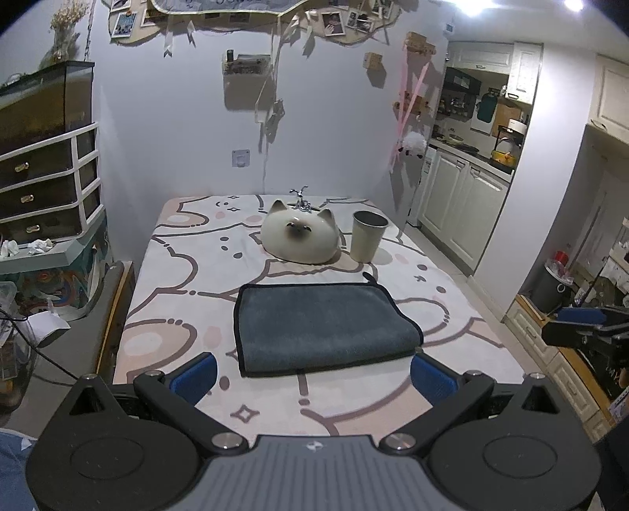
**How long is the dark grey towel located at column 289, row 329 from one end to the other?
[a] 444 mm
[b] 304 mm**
b

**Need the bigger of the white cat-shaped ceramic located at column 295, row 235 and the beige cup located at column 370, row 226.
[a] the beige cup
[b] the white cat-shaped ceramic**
b

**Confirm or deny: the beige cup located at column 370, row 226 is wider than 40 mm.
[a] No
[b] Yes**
b

